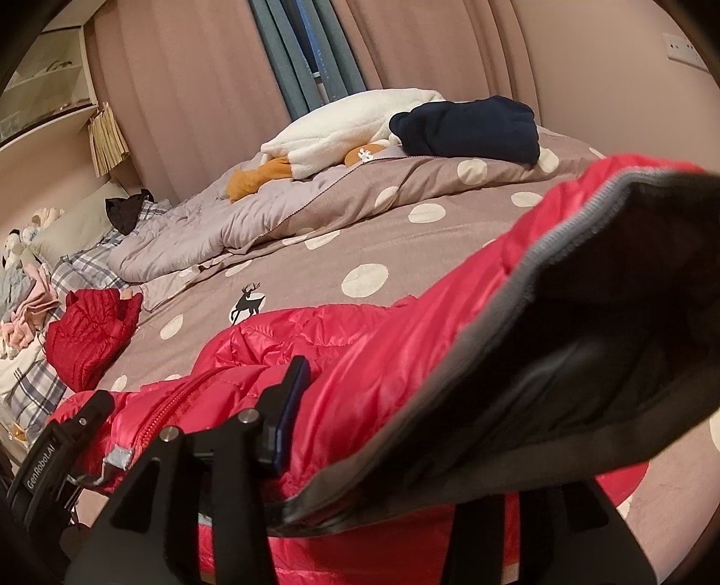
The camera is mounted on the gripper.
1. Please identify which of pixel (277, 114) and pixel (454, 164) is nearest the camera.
pixel (454, 164)
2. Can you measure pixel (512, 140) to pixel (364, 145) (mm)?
358
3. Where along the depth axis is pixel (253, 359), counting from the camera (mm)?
201
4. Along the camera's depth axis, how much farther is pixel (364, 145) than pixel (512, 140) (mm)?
196
